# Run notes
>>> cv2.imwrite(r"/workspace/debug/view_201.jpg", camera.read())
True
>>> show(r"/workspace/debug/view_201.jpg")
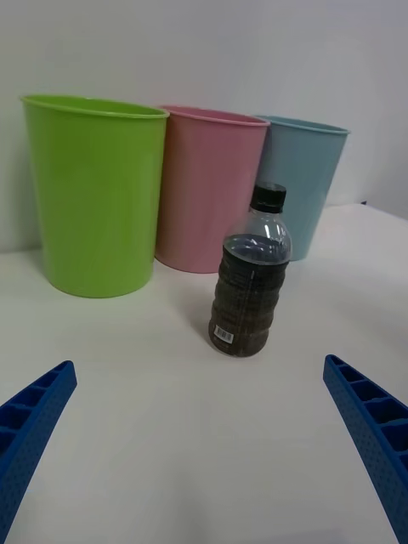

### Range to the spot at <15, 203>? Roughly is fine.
approx. 48 cm

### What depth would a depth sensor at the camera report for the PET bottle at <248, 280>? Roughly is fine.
approx. 32 cm

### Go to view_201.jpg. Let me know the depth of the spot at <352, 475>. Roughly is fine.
approx. 26 cm

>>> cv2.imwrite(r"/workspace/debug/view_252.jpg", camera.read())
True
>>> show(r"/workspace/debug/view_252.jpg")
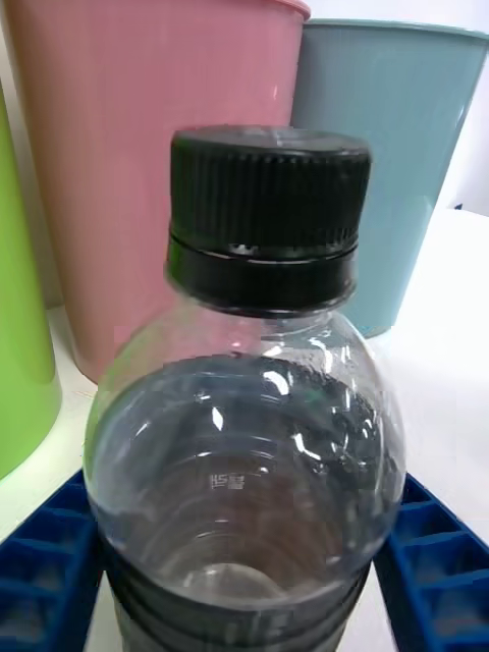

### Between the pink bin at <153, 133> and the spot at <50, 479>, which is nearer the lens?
the pink bin at <153, 133>

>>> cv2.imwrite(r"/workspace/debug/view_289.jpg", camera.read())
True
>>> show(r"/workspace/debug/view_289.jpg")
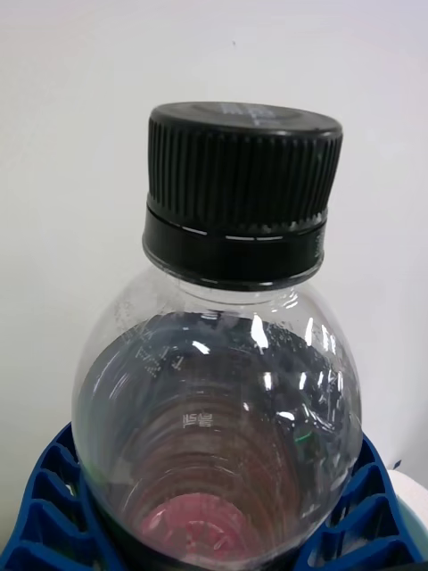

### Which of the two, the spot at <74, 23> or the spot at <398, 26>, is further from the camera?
the spot at <398, 26>

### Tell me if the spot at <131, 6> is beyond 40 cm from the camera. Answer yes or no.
no

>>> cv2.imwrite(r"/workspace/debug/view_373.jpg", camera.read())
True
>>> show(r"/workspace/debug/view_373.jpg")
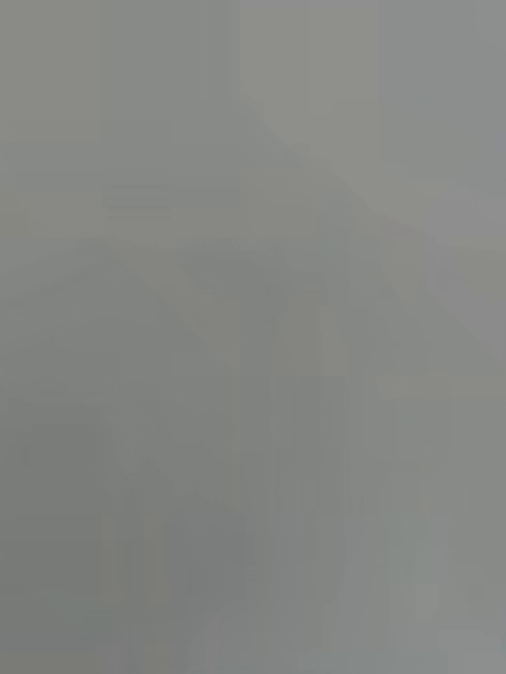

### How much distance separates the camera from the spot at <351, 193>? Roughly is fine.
approx. 33 cm

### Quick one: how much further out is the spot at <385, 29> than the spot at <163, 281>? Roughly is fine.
approx. 5 cm

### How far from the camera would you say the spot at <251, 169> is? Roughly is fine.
approx. 30 cm

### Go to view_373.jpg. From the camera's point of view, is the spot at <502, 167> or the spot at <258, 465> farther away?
the spot at <502, 167>

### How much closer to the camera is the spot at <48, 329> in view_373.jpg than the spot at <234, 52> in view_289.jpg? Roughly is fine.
5 cm

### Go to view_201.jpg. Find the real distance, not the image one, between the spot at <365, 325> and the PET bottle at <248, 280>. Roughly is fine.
approx. 23 cm

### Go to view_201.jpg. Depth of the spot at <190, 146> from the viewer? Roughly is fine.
approx. 43 cm

